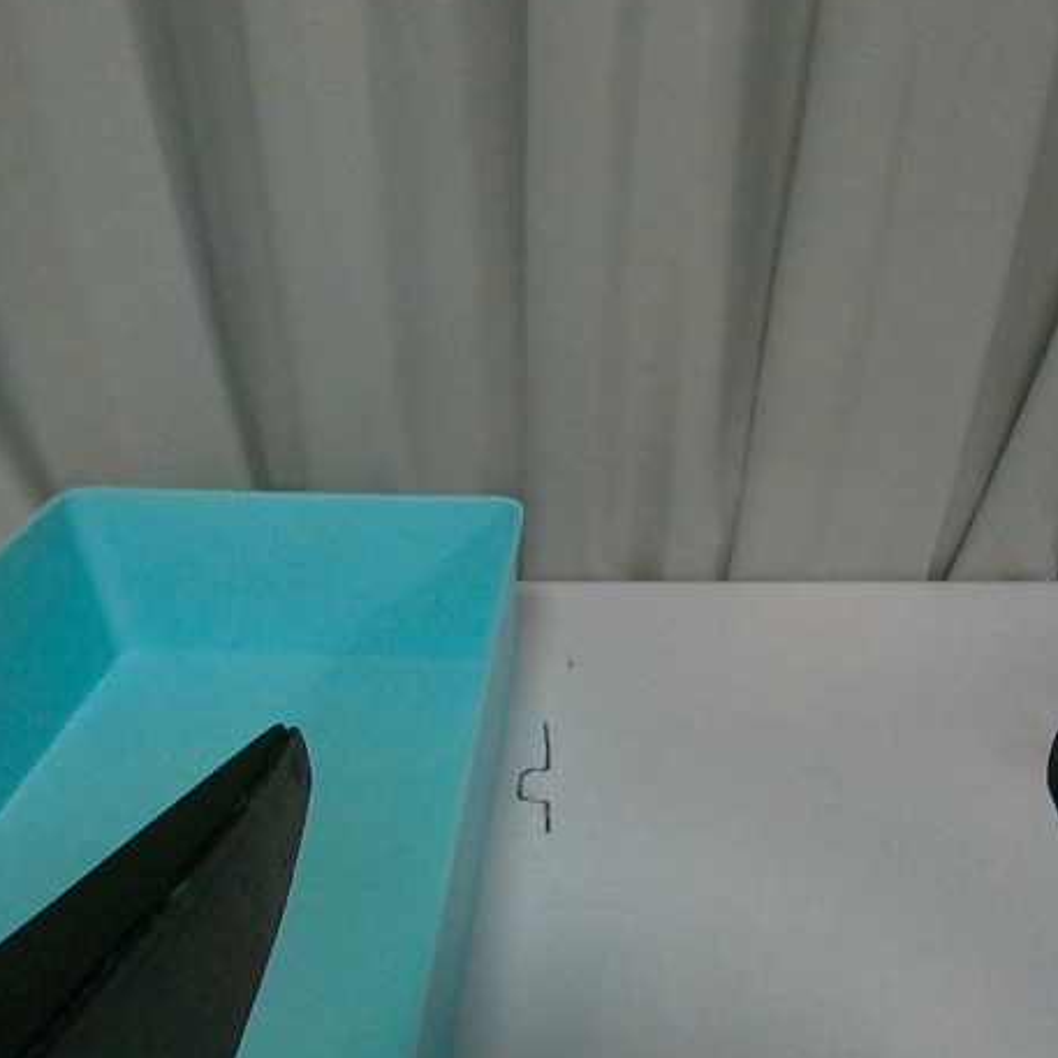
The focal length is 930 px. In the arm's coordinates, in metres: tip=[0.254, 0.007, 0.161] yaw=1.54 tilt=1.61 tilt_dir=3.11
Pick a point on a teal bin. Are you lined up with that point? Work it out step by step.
Teal bin: at (123, 737)
Going straight down, the gripper lands: below the picture
Error right in the picture ≈ -0.235 m
Error up in the picture ≈ 0.287 m
Picture right, in the arm's axes = (cos(yaw), sin(yaw)) = (cos(1.54), sin(1.54)) = (0.031, 1.000)
Picture up, in the arm's axes = (-sin(yaw), cos(yaw)) = (-1.000, 0.031)
Move = error right × picture right + error up × picture up = -0.235 × (0.031, 1.000) + 0.287 × (-1.000, 0.031) = (-0.294, -0.226) m
New position = tip + move = (0.254, 0.007) + (-0.294, -0.226) = (-0.040, -0.219) m
Length of the move = √((-0.294)² + (-0.226)²) = 0.371 m
Lined up (within 0.02 m)? 0.371 ≥ 0.02, so no
